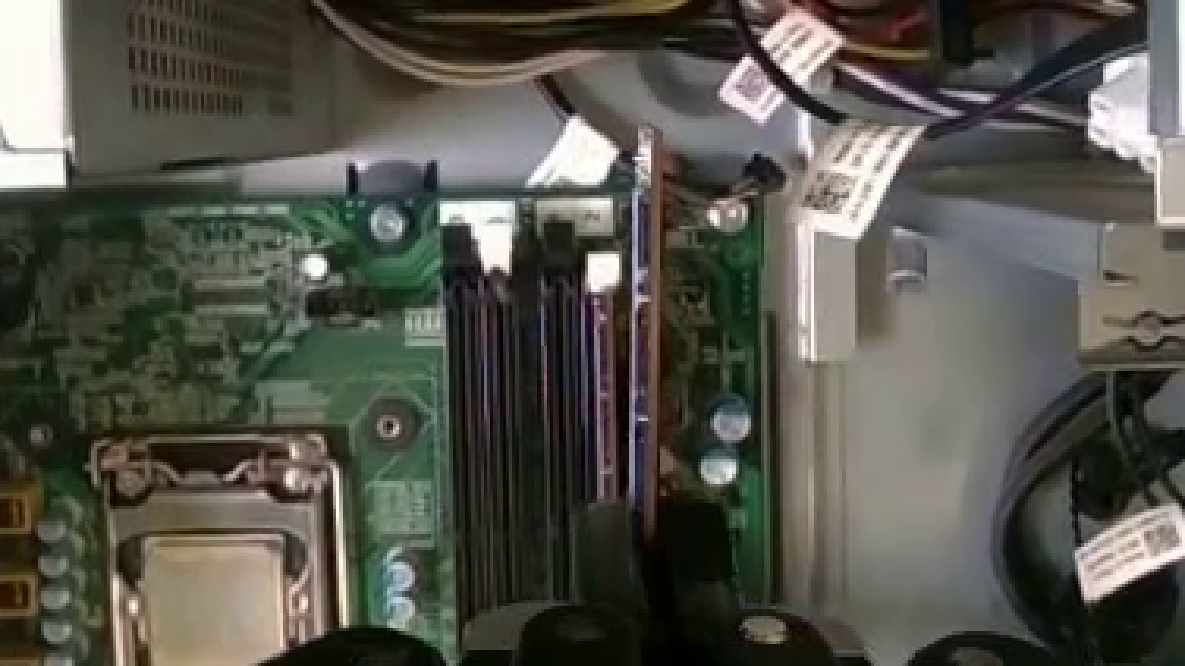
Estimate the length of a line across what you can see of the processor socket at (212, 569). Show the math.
True size ≈ 5.0 cm
Opposite edges: (113, 580), (347, 555)
Apparent size = √((347 − 113)² + (580 − 555)²) = 235 px
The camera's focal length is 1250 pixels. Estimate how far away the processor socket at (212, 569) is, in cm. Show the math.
Distance = focal length × true size / apparent size = 1250 × 5.0 / 235 = 26.6 cm
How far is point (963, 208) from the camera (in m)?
0.173
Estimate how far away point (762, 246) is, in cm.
27.0
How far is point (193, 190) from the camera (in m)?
0.269
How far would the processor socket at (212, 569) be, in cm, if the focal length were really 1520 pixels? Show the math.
Distance = focal length × true size / apparent size = 1520 × 5.0 / 235 = 32.3 cm
